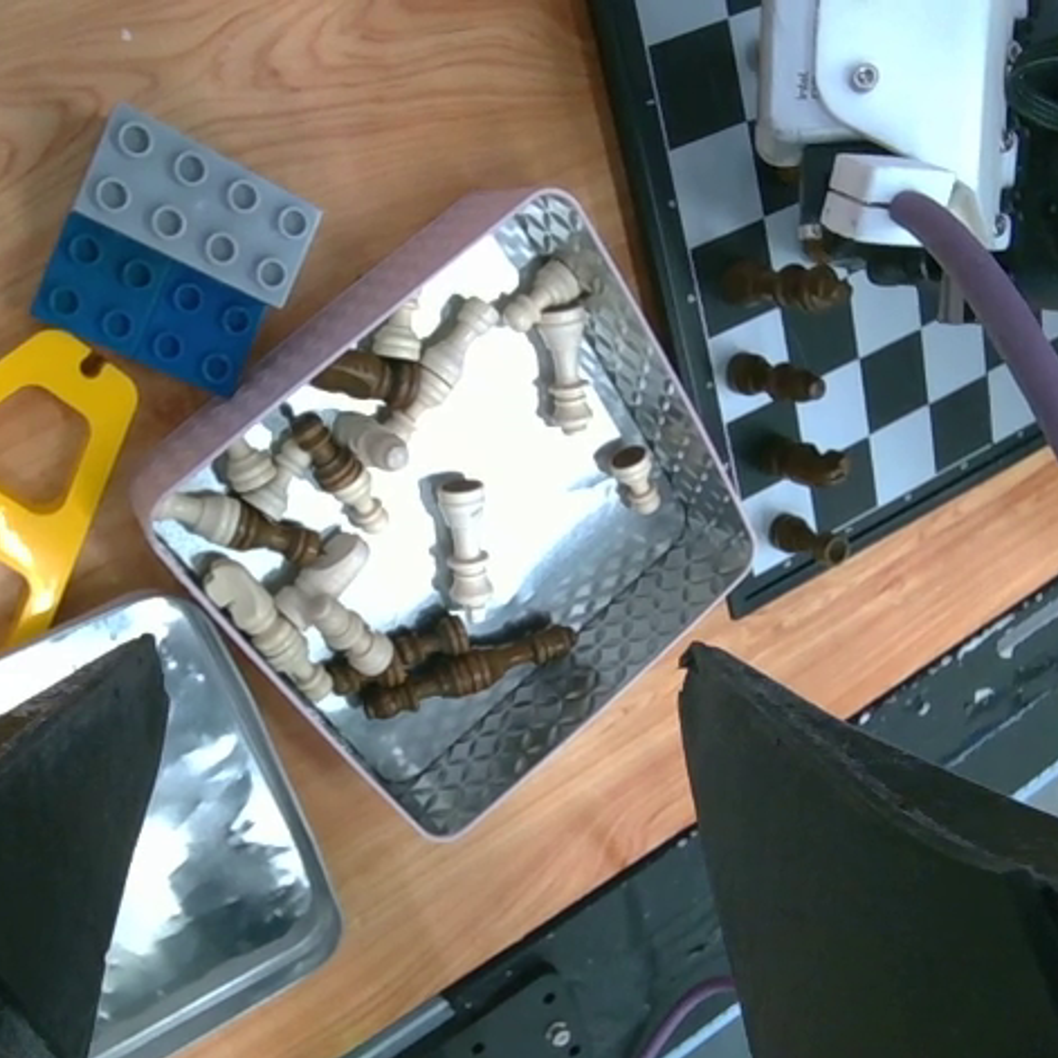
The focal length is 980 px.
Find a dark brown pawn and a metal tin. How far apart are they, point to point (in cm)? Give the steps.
Dark brown pawn: at (463, 675), depth: about 37.5 cm
Metal tin: at (232, 915), depth: about 38.5 cm
Gap across the image: about 13.3 cm
Depth gap = 38.5 - 37.5 = 1.0 cm
Total distance = sqrt(gap across the image^2 + depth gap^2) = sqrt(13.3^2 + 1.0^2) = 13.3 cm
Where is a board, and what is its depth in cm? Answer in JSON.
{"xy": [926, 416], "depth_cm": 43.2}
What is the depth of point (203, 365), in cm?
30.2
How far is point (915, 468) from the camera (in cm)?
43.7
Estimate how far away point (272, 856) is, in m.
0.382
